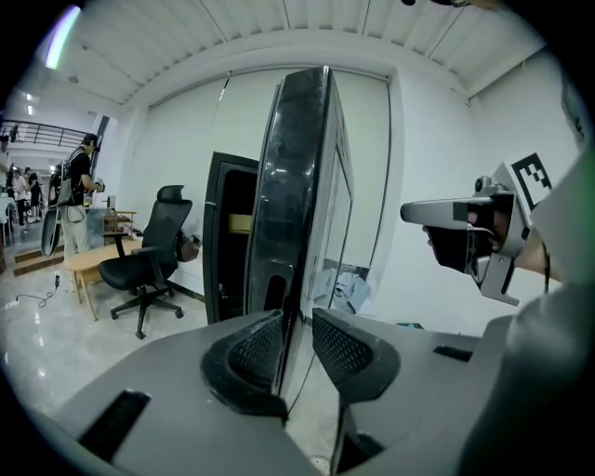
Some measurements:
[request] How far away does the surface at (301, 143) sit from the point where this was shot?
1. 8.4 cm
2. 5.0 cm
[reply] 1
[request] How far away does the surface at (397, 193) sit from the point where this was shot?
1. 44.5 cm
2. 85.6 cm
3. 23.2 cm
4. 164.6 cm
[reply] 2
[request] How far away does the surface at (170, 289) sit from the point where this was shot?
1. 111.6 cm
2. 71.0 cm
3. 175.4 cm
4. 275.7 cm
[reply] 1
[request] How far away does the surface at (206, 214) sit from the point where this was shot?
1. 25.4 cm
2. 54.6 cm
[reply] 1
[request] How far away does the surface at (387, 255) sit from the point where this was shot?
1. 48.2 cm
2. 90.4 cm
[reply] 2
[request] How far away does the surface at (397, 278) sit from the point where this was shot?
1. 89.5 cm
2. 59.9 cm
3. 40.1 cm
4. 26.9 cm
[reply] 1
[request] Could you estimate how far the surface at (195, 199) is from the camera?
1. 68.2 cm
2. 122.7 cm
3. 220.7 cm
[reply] 2
